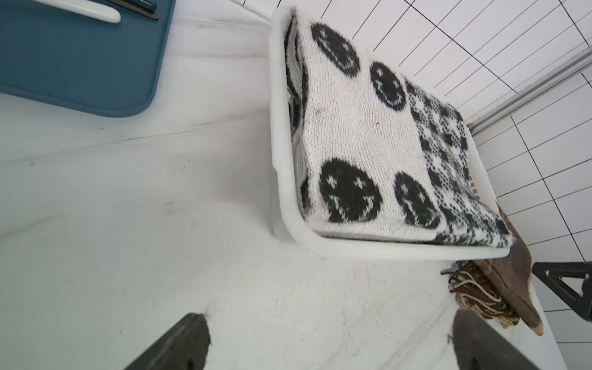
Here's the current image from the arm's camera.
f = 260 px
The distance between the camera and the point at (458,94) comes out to 676 mm.
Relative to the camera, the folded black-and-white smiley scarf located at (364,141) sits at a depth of 256 mm.
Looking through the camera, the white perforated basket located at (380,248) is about 227 mm away.
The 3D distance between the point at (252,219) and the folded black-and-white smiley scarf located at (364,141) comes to 143 mm.
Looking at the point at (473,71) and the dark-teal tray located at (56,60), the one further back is the point at (473,71).
